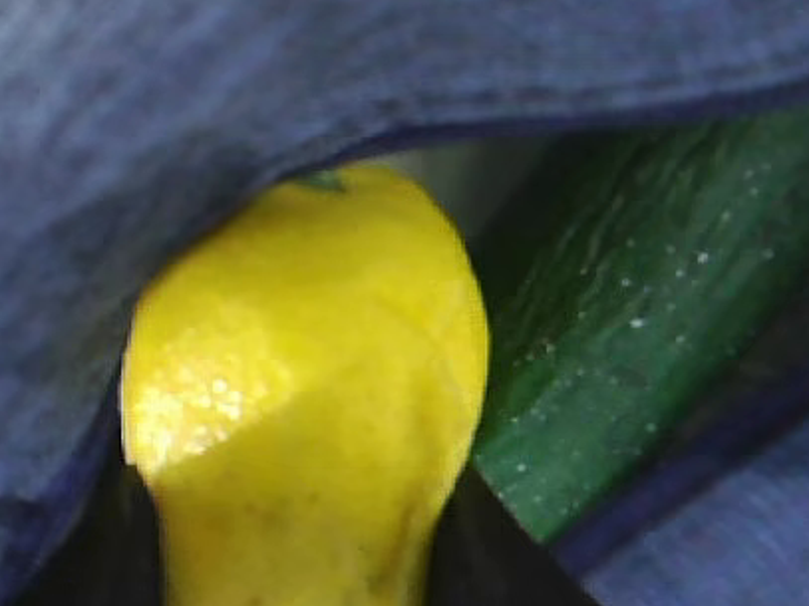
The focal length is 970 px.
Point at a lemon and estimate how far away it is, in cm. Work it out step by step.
Pixel: (305, 422)
Opposite edges: (122, 431), (474, 431)
Apparent span = 474 - 122 = 352 px
Actual span: about 4.2 cm
Distance from the camera = focal length * actual span / apparent span = 970 * 4.2 / 352 = 11.6 cm
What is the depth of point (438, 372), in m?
0.11
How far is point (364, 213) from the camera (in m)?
0.12
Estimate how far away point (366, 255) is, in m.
0.11
